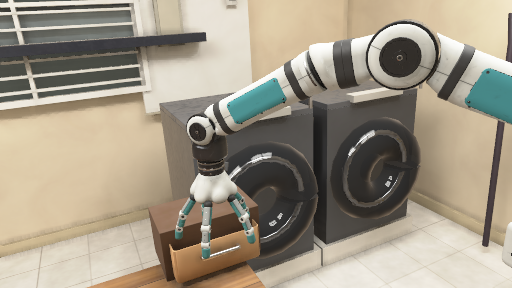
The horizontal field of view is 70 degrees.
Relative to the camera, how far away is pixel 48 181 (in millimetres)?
2530

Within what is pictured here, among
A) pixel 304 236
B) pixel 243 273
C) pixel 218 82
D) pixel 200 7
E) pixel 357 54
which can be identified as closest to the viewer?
pixel 357 54

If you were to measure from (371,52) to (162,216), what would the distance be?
28.05 inches

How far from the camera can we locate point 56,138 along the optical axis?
247.9 cm

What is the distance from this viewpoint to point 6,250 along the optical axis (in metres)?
2.50

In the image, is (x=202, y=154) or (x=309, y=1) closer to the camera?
(x=202, y=154)

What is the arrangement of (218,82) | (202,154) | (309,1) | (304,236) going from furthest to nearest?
(309,1) > (218,82) > (304,236) > (202,154)

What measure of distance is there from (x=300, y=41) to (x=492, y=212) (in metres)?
1.88

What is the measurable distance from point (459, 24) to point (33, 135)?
9.357 feet

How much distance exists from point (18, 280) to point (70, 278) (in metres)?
0.33

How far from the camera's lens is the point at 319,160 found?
210.2 cm

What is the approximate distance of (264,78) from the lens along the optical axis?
668 mm

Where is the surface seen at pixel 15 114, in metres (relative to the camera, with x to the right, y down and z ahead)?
(-1.539, -0.189, 2.337)

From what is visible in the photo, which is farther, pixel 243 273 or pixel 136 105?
pixel 136 105

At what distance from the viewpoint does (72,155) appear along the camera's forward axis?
2.55 metres

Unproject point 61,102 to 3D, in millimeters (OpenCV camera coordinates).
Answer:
(-1296, -276, 2433)

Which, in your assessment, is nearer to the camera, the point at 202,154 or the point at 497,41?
the point at 202,154

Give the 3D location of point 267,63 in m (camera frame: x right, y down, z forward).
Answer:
(0.095, -0.665, 3.017)

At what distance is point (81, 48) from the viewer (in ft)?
7.18

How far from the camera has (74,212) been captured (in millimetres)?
2664

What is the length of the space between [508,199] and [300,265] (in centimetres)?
135.1

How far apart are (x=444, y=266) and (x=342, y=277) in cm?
61.8

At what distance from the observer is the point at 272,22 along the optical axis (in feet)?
9.64
